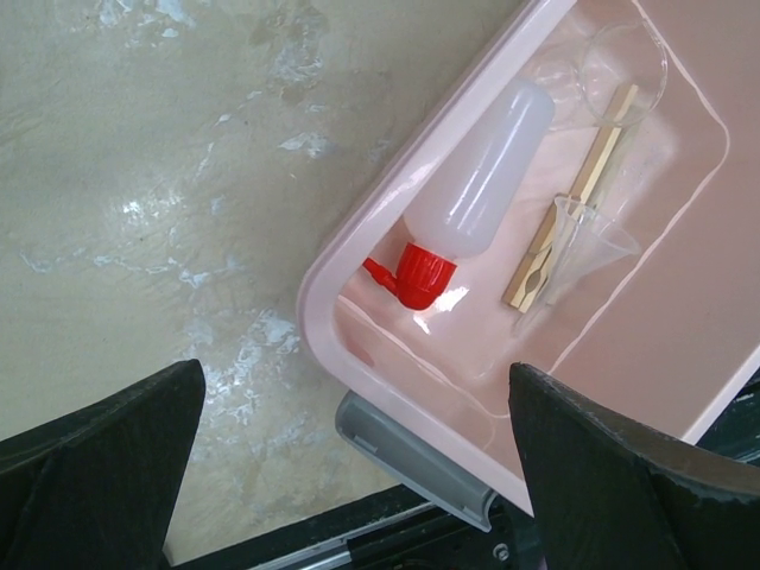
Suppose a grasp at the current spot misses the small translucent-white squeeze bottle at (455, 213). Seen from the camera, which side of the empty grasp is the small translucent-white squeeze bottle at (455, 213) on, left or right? Right.
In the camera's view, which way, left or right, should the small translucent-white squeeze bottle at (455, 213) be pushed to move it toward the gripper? Left.
